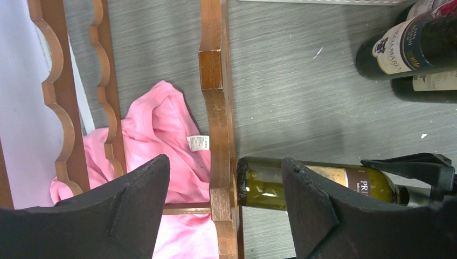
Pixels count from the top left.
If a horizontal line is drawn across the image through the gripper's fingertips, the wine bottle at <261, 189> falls below it.
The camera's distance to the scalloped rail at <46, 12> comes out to 278 millimetres.
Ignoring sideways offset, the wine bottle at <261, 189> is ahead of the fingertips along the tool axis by 54 millimetres.
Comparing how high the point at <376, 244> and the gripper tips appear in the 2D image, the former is lower.
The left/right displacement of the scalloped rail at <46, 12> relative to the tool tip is 216 millimetres left.
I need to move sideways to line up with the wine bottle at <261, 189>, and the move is 45 millimetres right.
